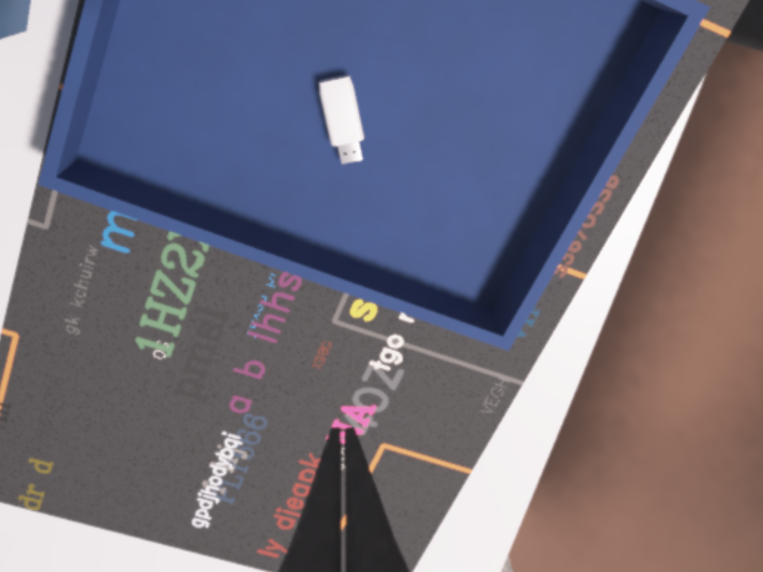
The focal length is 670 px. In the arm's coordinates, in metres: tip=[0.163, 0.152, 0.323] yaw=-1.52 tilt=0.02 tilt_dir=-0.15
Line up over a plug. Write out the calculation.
Plug: pixel (342, 117)
Spot straight below the gripper: (339, 130)
Gap right in the picture ≈ 0.001 m
Gap up in the picture ≈ 0.007 m
Picture right, in the arm's axes = (cos(yaw), sin(yaw)) = (cos(-1.52), sin(-1.52)) = (0.051, -0.999)
Picture up, in the arm's axes = (-sin(yaw), cos(yaw)) = (0.999, 0.051)
Move = gap right × picture right + gap up × picture up = 0.001 × (0.051, -0.999) + 0.007 × (0.999, 0.051) = (0.007, -0.001) m
New position = tip + move = (0.163, 0.152) + (0.007, -0.001) = (0.170, 0.151) m
Length of the move = √(0.007² + (-0.001)²) = 0.007 m
Lined up to begin with (within 0.02 m)? 0.007 < 0.02, so yes
